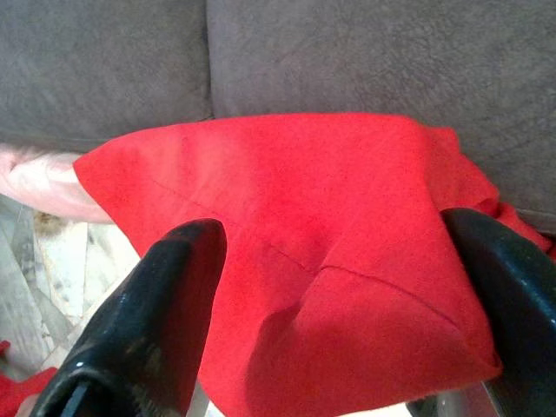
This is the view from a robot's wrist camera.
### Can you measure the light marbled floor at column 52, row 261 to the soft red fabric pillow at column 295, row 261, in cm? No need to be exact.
Close to 116 cm.

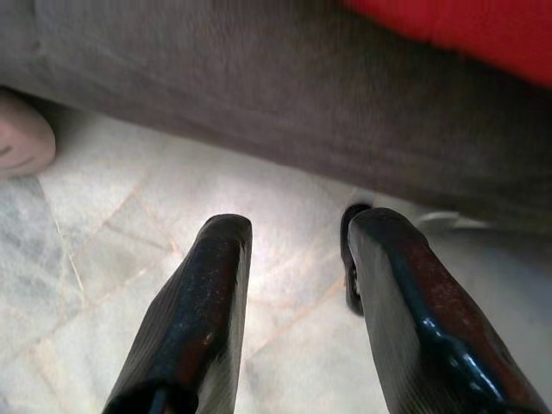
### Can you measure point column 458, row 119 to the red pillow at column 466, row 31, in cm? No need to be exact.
Close to 8 cm.

